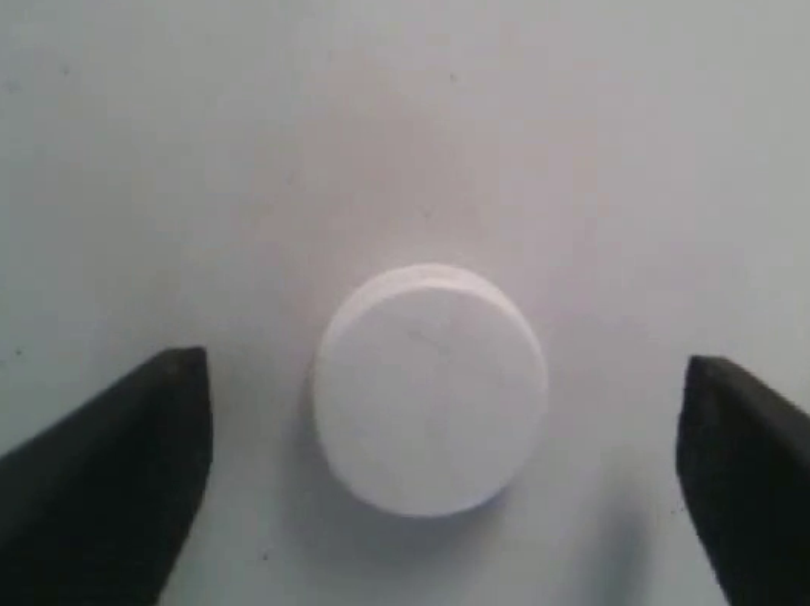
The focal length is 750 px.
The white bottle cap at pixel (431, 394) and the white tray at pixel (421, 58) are 5.6 centimetres apart.
